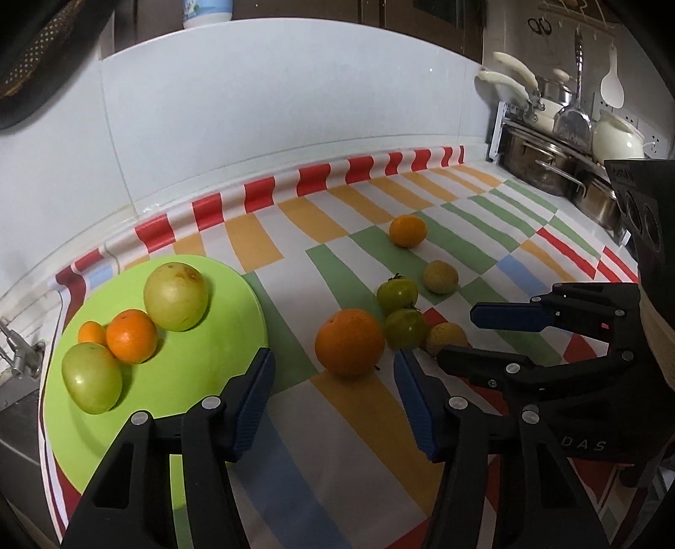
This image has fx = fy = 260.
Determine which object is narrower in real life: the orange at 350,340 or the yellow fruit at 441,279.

The yellow fruit.

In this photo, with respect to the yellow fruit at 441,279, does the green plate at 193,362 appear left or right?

Left.

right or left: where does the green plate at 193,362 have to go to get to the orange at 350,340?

Right.

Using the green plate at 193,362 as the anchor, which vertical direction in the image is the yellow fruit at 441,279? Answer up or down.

Up.

